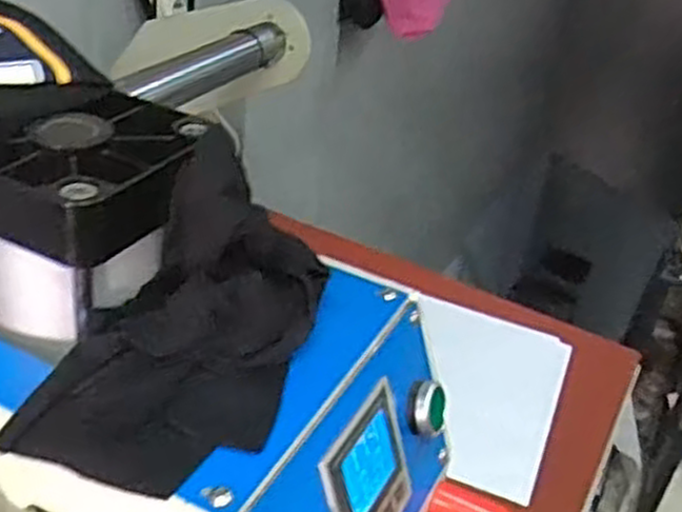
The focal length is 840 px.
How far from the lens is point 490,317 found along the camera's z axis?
1.148 metres

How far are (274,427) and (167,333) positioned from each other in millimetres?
60

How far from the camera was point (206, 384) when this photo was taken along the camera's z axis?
0.359 metres

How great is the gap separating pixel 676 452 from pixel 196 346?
226.2 centimetres

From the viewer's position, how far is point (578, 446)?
0.937 metres

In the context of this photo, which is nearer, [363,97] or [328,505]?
[328,505]

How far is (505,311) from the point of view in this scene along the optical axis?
1.157m

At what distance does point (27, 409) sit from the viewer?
1.082 feet

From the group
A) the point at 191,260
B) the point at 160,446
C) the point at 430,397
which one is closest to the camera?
the point at 160,446

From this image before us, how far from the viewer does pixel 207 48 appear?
1.009 metres

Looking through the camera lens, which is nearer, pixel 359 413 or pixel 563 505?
pixel 359 413

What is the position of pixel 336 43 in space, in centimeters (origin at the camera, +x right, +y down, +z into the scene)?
(-1.2, -51.3, 201.9)

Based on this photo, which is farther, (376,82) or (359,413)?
(376,82)

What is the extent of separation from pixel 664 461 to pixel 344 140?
1.236 meters

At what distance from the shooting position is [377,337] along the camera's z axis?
16.73 inches

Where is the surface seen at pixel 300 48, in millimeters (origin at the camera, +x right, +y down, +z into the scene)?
(-52, -265, 1071)

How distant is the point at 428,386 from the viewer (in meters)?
0.446

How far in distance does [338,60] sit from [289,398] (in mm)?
1754

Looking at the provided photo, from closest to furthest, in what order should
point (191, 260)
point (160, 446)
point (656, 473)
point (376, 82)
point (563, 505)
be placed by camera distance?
point (160, 446) → point (191, 260) → point (563, 505) → point (376, 82) → point (656, 473)

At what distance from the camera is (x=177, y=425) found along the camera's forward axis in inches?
13.40

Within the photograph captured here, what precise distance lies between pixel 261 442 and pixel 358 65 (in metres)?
1.773

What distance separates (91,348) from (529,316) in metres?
0.869

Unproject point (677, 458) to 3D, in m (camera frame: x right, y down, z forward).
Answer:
(0.932, 0.562, 2.343)
